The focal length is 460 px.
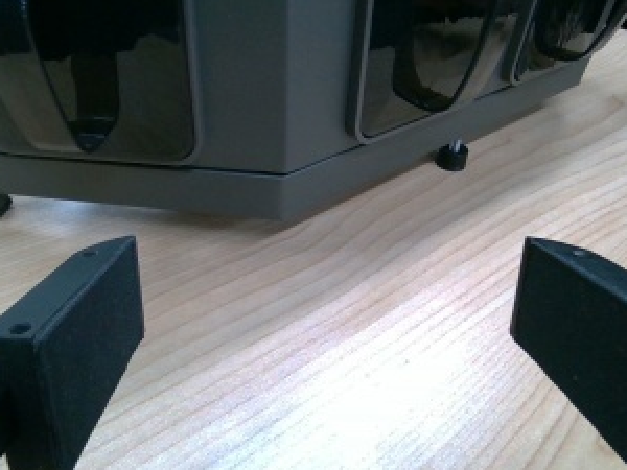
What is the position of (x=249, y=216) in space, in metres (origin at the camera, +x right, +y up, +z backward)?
(-0.024, 0.007, -0.165)

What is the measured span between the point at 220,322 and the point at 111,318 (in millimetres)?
71

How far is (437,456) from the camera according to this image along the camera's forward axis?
4.90 inches

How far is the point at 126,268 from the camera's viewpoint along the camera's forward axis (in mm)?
88

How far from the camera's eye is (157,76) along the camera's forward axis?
13.0 centimetres

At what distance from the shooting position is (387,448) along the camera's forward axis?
0.409 ft

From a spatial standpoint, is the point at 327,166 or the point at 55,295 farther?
the point at 327,166

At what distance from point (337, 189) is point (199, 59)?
0.239 feet

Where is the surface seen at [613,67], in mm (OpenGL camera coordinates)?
(245, 137, -383)

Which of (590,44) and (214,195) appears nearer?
(214,195)

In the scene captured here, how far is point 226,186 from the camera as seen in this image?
0.157m

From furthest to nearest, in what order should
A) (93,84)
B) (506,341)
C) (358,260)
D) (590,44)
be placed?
(590,44), (358,260), (506,341), (93,84)

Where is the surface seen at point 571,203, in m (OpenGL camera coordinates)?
(0.123, 0.015, -0.224)

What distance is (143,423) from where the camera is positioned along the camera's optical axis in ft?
0.400

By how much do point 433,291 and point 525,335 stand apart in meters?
0.076

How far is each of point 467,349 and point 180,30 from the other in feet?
0.431

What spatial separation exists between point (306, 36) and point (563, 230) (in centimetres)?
14.6

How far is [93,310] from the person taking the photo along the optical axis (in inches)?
2.93

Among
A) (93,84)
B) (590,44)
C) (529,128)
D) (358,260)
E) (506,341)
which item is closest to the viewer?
(93,84)

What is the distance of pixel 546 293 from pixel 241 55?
9.9cm

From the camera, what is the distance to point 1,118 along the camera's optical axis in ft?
0.465

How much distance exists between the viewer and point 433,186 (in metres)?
0.223

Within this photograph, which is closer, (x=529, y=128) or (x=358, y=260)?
(x=358, y=260)
